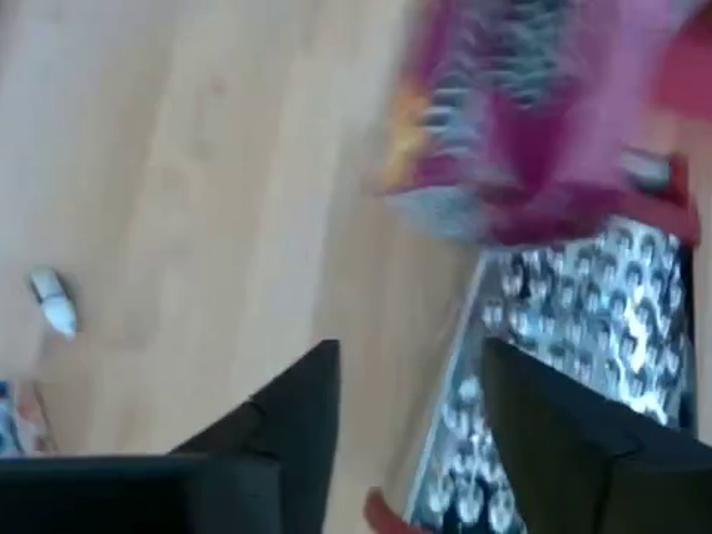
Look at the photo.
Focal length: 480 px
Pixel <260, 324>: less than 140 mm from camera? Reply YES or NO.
NO
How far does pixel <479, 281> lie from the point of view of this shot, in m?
0.234 m, roughly.
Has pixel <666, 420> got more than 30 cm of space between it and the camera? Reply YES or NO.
NO
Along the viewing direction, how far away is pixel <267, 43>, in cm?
Its depth is about 37.0 cm.
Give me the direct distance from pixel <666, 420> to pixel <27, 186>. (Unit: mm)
Somewhere around 431 mm.
